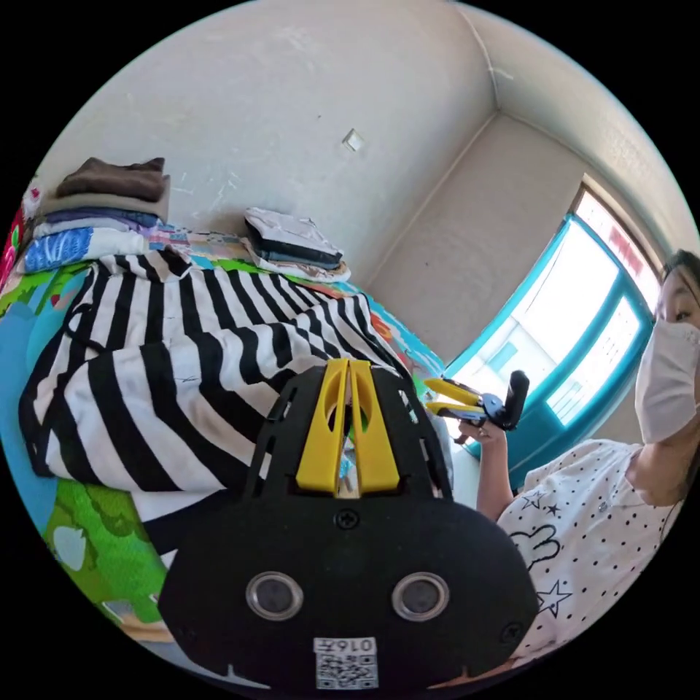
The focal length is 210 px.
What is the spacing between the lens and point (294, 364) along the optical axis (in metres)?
0.367

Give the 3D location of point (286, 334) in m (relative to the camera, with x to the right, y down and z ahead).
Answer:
(-0.127, -0.041, 0.376)

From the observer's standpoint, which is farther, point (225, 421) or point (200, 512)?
point (225, 421)

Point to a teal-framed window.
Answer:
(583, 335)

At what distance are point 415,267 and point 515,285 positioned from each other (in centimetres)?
94.7

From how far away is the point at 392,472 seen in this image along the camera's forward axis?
0.063 metres

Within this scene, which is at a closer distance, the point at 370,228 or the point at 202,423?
the point at 202,423

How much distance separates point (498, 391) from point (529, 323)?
768mm

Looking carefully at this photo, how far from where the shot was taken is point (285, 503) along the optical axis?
0.048 metres

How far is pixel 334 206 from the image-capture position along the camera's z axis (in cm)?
109.7

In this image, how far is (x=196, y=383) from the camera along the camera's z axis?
0.761 feet

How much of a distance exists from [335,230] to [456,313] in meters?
1.261

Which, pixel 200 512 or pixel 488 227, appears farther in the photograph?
pixel 488 227

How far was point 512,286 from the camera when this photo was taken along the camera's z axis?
4.655 ft

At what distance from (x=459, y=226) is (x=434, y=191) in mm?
451

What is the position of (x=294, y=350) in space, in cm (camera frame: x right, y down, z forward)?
(-11.1, -1.1, 38.4)

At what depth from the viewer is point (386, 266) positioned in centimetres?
198.5

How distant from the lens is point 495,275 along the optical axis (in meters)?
1.473
